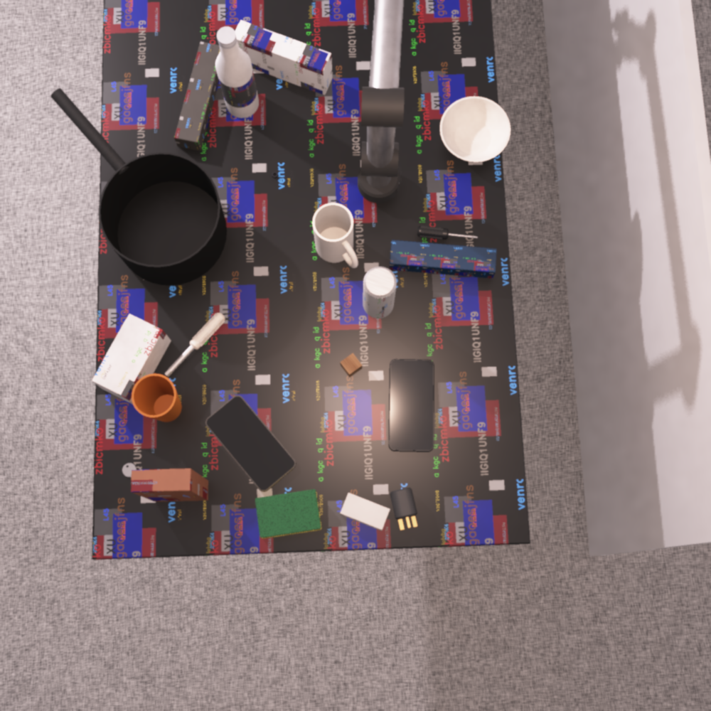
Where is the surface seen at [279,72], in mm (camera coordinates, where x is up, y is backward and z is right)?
(508, -1820, -137)

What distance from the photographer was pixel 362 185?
176.2cm

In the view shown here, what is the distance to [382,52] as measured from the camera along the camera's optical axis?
149.2 cm

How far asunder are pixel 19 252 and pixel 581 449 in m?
1.499

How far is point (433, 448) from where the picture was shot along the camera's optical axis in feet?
5.543

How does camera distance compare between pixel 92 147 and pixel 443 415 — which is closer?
pixel 443 415

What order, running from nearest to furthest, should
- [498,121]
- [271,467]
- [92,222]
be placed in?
[271,467]
[498,121]
[92,222]

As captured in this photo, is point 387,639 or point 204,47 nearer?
point 204,47

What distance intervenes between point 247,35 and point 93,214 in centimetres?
100.1

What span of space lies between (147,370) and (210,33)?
25.44 inches

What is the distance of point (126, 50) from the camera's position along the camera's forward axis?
6.096ft

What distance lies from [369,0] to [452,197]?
1.358 ft

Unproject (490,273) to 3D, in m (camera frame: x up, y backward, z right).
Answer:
(0.140, -1.733, 0.231)

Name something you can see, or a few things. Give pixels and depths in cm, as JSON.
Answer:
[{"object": "pot", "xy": [156, 210], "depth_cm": 178.6}, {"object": "bottle", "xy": [235, 75], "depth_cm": 168.5}]

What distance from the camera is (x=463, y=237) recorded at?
1777 mm

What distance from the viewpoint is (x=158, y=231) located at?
177.7cm

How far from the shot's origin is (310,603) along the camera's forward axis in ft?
7.881

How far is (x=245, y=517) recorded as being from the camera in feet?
5.484
